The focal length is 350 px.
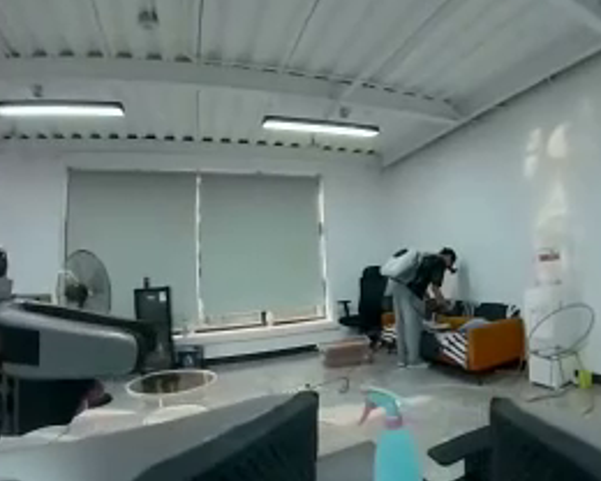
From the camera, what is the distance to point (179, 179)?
15.513 ft

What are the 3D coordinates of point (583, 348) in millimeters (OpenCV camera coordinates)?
(2205, 903, 2130)

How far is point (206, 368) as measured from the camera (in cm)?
428.1

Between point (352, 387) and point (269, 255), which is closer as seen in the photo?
point (352, 387)

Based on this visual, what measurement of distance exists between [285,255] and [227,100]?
2.254 meters

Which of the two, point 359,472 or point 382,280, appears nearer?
point 359,472

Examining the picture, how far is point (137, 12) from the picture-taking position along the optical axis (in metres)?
2.109

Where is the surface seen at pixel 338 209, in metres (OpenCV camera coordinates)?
(0.551, -0.462, 5.143)

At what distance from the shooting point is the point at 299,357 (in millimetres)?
4477

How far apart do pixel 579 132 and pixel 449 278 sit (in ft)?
7.215

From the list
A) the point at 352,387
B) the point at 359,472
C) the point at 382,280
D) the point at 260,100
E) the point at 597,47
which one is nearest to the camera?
the point at 359,472

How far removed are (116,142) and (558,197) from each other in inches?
198.27

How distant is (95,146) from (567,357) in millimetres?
5612

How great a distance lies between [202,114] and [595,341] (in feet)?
14.446

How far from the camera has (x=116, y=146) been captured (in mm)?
4423

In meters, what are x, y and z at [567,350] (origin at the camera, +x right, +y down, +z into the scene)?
(1.912, 0.846, 2.014)

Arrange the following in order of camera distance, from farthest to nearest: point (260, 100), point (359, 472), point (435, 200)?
1. point (435, 200)
2. point (260, 100)
3. point (359, 472)

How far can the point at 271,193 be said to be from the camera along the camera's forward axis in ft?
16.460

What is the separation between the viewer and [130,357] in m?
0.193

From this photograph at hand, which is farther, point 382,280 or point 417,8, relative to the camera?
point 382,280

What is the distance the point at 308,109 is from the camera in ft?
12.357

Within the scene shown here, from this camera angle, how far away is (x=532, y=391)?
220.7 centimetres

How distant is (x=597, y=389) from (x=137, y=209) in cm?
529.2
